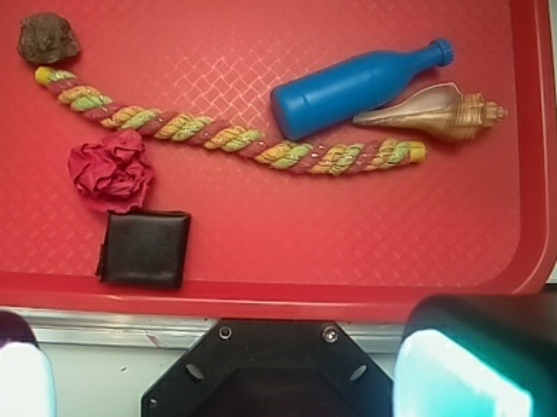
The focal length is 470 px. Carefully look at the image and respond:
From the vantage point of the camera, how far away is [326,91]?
278mm

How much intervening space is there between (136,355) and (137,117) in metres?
0.148

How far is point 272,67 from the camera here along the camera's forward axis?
301 millimetres

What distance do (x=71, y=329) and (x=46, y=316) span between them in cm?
1.8

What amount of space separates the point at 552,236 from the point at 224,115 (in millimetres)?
214

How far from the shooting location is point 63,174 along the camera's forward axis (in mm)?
283

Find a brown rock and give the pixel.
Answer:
[46,37]

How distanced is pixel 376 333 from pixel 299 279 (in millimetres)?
58

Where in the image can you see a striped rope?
(231, 137)

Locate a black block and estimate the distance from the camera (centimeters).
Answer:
(146, 248), 26.1 centimeters

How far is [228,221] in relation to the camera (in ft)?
0.963

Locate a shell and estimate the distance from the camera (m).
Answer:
(432,114), 0.293 m

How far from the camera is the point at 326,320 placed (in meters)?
0.283

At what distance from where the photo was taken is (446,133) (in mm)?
298

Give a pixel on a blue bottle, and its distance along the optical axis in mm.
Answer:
[359, 87], 281 mm

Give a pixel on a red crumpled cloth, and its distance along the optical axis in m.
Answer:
[110,172], 0.266 m

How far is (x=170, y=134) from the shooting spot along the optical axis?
282 mm

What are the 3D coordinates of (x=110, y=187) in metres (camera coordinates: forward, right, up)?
(0.267, -0.098, 0.012)

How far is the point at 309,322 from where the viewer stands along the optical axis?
0.282m

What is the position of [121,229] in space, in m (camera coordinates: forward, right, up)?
(0.259, -0.088, -0.013)
